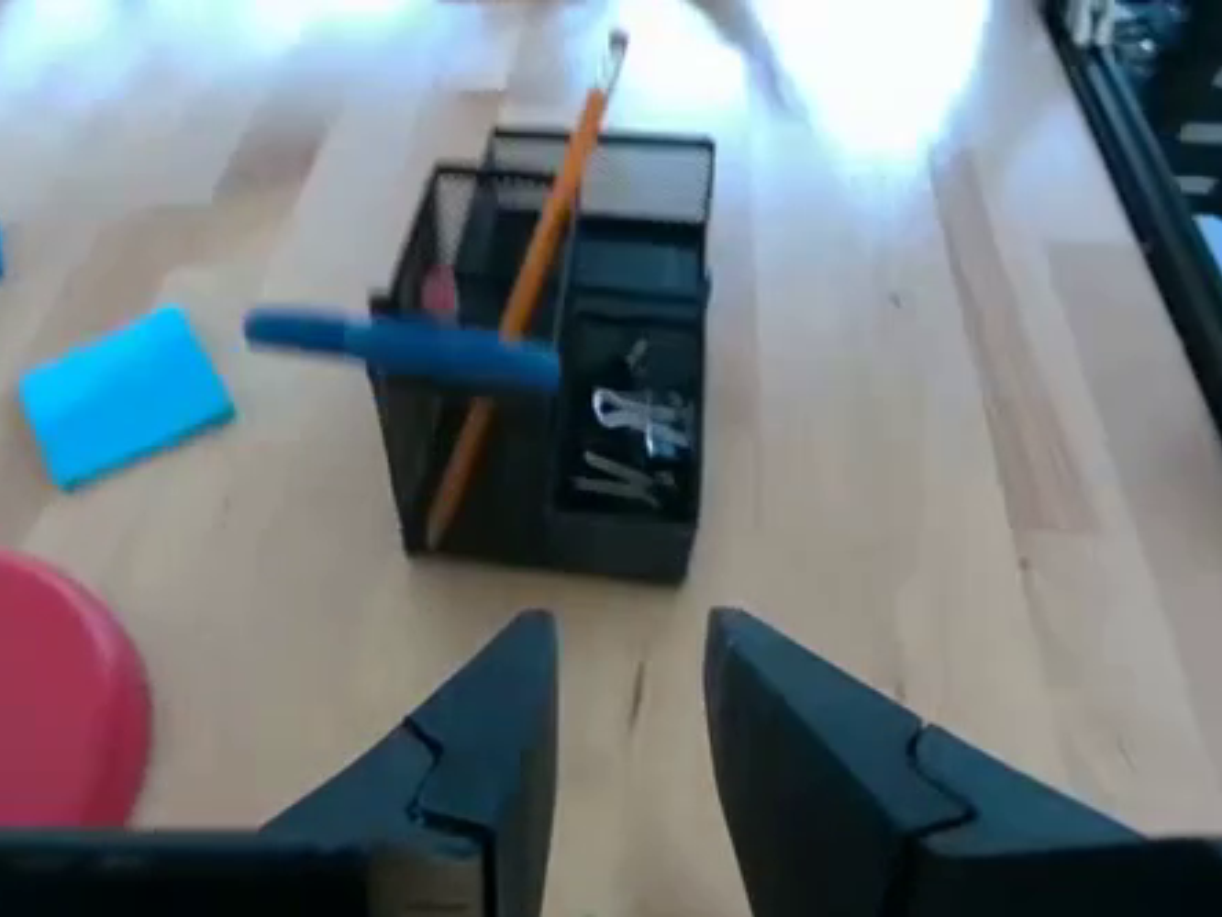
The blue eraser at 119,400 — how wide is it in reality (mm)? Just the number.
77

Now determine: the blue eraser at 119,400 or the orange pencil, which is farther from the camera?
blue eraser

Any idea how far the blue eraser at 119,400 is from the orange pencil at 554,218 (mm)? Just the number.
210

